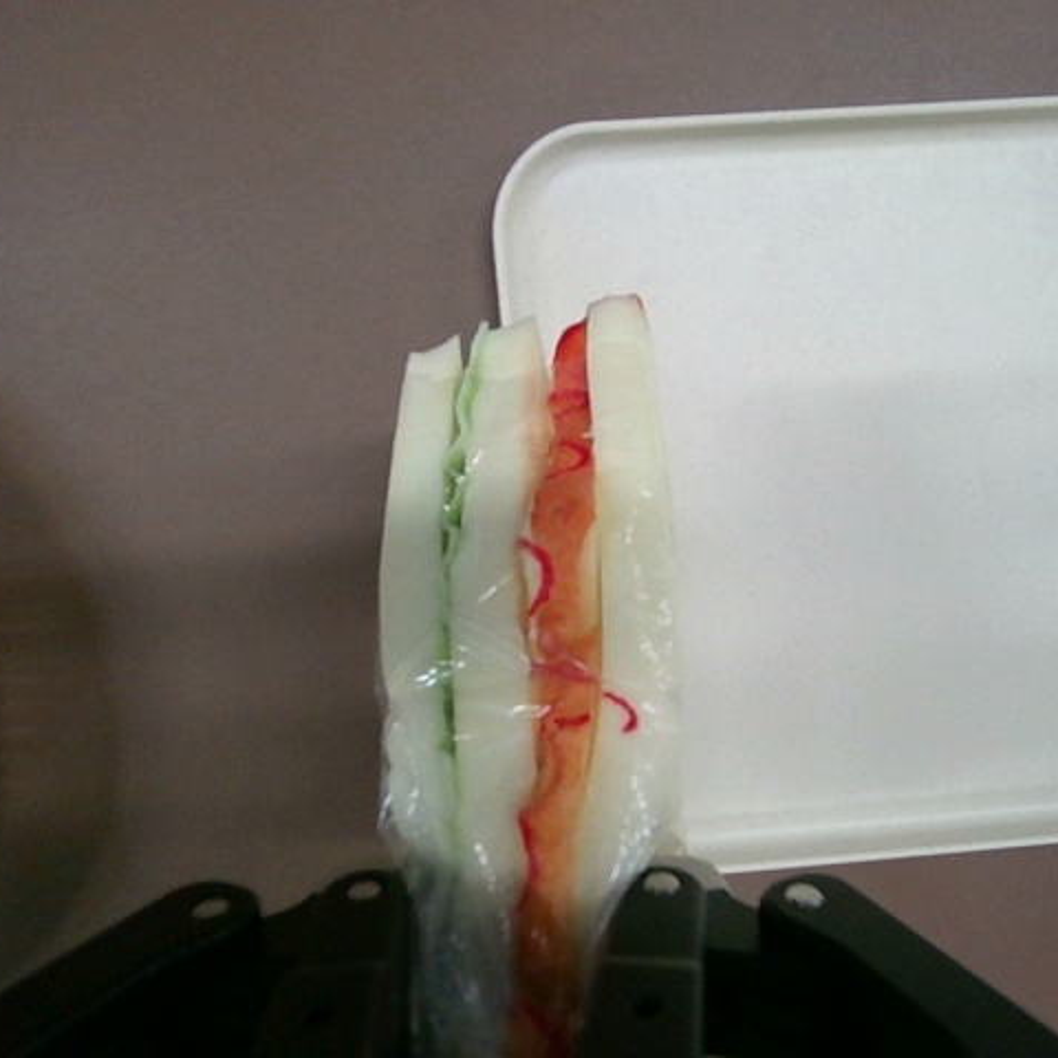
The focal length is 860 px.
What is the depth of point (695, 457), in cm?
30.7
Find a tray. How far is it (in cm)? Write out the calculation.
Position in the image: (1001, 364)
Edges: (914, 106), (957, 850)
Size in the image = sqrt((957 - 914)**2 + (850 - 106)**2) = 745 px
Physical size ~ 27.6 cm
Distance = focal length * physical size / size in the image = 860 * 27.6 / 745 = 31.9 cm
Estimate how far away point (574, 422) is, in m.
0.167
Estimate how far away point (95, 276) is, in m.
0.289
